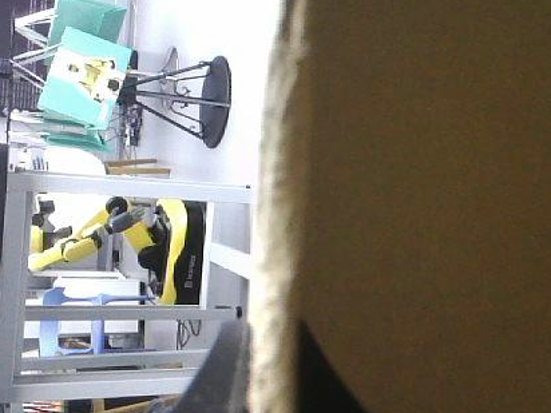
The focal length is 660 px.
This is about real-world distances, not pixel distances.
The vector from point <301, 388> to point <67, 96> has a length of 10.6 ft.
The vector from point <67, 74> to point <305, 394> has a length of 10.7 ft.
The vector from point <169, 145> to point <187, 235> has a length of 3.2 ft.
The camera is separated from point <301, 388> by 0.3 ft.
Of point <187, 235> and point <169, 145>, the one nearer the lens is point <187, 235>.
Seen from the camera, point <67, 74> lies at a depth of 10.2 ft.
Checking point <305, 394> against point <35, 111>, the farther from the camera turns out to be point <35, 111>.
